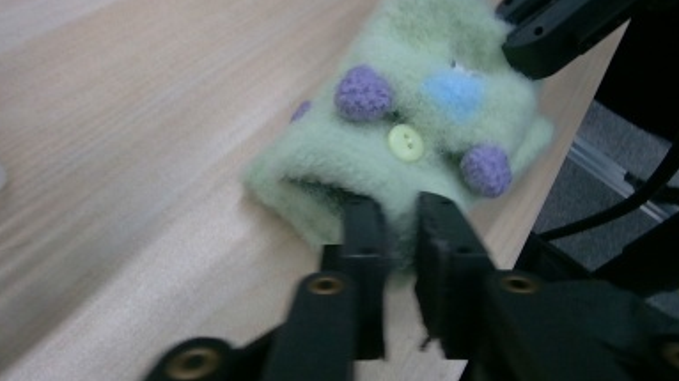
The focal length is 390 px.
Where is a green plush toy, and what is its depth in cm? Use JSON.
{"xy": [422, 121], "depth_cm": 11.5}
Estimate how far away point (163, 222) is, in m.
0.122
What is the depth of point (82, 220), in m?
0.116
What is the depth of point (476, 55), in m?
0.128
